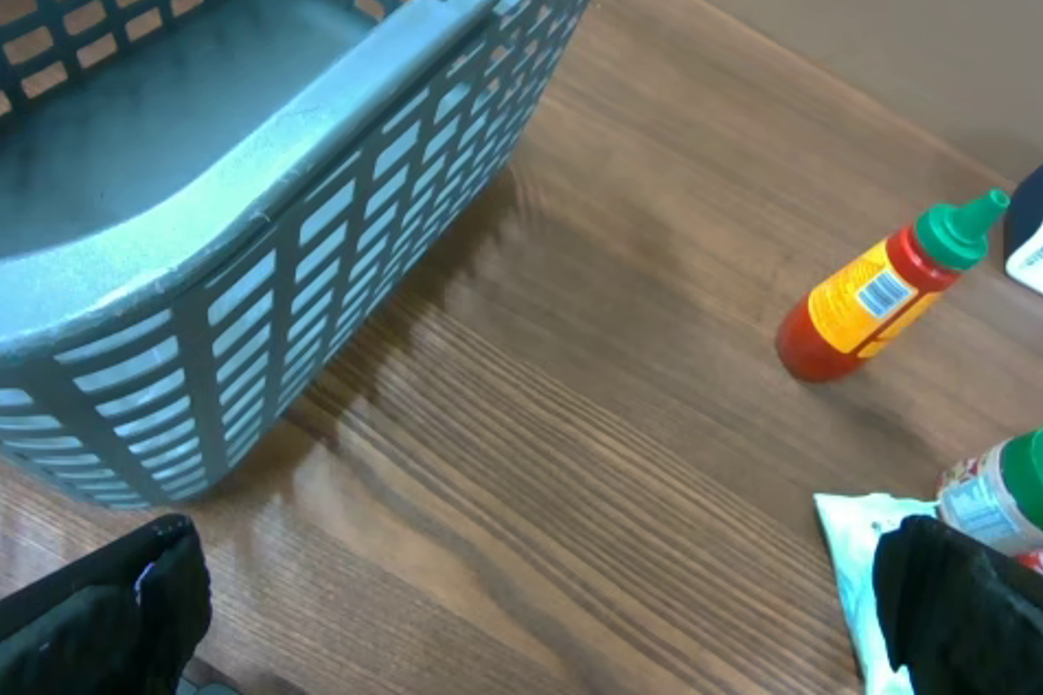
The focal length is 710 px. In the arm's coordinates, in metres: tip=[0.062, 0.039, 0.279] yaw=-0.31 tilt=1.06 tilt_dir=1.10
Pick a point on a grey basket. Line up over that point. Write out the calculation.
Grey basket: at (375, 101)
Spot straight below the gripper: below the image
Error right in the image ≈ -0.035 m
Error up in the image ≈ 0.098 m
Image right, in the arm's axes = (cos(yaw), sin(yaw)) = (cos(-0.31), sin(-0.31)) = (0.952, -0.305)
Image up, in the arm's axes = (-sin(yaw), cos(yaw)) = (0.305, 0.952)
Move = error right × image right + error up × image up = -0.035 × (0.952, -0.305) + 0.098 × (0.305, 0.952) = (-0.003, 0.104) m
New position = tip + move = (0.062, 0.039) + (-0.003, 0.104) = (0.059, 0.143) m
Length of the move = √((-0.003)² + 0.104²) = 0.104 m
Already lined up (within 0.02 m)? 0.104 ≥ 0.02, so no
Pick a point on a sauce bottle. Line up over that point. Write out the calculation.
Sauce bottle: at (868, 303)
Spot straight below the gripper: below the image
Error right in the image ≈ 0.268 m
Error up in the image ≈ 0.221 m
Image right, in the arm's axes = (cos(yaw), sin(yaw)) = (cos(-0.31), sin(-0.31)) = (0.952, -0.305)
Image up, in the arm's axes = (-sin(yaw), cos(yaw)) = (0.305, 0.952)
Move = error right × image right + error up × image up = 0.268 × (0.952, -0.305) + 0.221 × (0.305, 0.952) = (0.323, 0.129) m
New position = tip + move = (0.062, 0.039) + (0.323, 0.129) = (0.385, 0.168) m
Length of the move = √(0.323² + 0.129²) = 0.348 m
Already lined up (within 0.02 m)? 0.348 ≥ 0.02, so no
